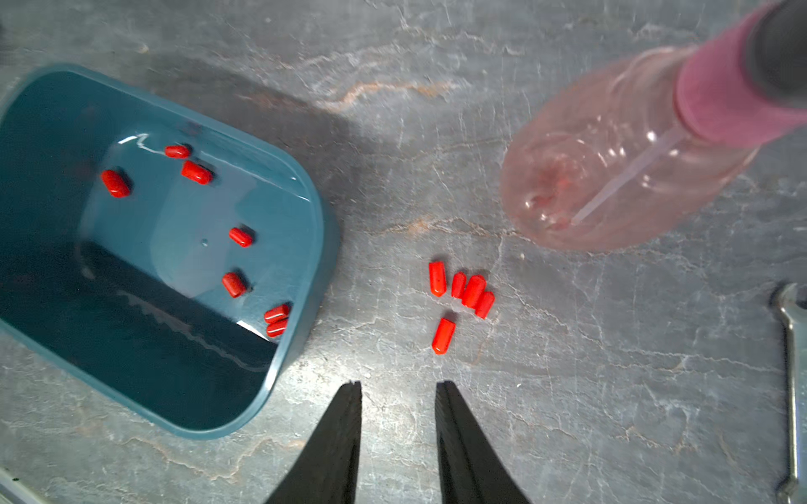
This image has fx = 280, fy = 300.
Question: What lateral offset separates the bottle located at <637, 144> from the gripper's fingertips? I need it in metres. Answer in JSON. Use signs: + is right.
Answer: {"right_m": 0.084}

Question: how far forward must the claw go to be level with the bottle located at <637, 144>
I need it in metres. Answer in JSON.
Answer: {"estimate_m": 0.042}

